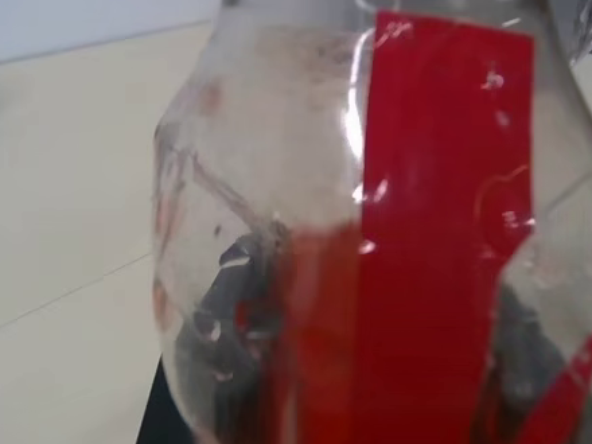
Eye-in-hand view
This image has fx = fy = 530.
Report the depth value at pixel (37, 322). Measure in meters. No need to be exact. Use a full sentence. The range from the camera to pixel (37, 322) is 0.24 m.
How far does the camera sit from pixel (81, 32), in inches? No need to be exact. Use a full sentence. Looking through the camera, pixel (81, 32) is about 24 in away.
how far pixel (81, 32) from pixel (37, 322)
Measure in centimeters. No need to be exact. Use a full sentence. The segment joining pixel (81, 32) and pixel (37, 322) has a length of 47 cm.
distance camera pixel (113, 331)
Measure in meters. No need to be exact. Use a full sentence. The camera is separated from pixel (113, 331) by 0.24 m.
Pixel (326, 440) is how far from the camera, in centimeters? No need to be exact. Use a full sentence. Pixel (326, 440) has a depth from the camera of 6 cm.
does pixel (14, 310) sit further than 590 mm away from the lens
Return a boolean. False
